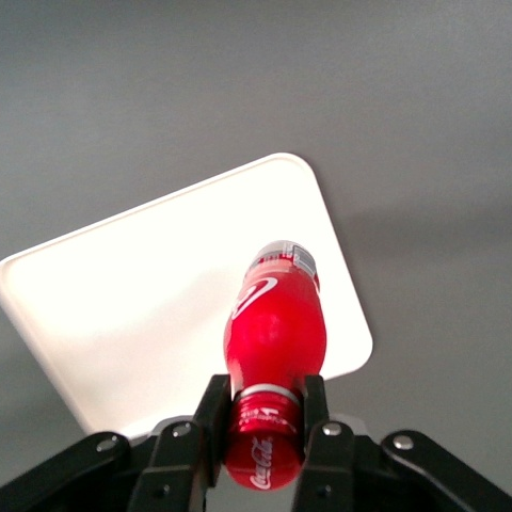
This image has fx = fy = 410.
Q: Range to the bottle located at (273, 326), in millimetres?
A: 161
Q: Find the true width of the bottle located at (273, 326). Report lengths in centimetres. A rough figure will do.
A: 4
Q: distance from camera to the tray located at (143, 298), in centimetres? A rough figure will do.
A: 45
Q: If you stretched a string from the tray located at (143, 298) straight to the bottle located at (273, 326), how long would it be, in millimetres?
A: 325
